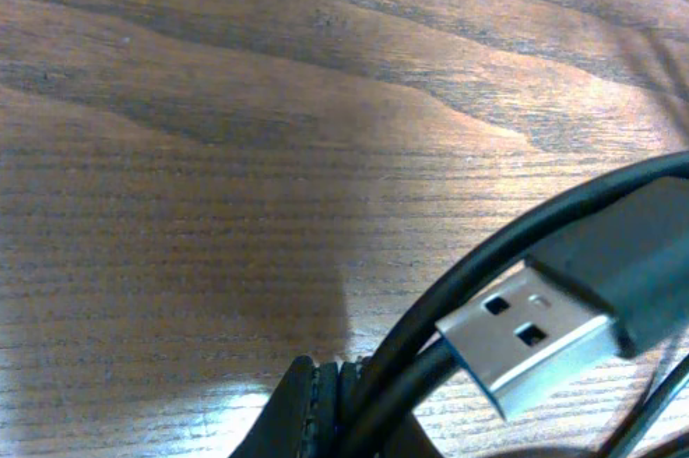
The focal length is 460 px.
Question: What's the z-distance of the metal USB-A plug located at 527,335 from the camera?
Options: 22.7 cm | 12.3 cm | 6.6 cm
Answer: 6.6 cm

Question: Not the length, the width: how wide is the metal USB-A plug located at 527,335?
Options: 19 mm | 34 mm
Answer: 19 mm

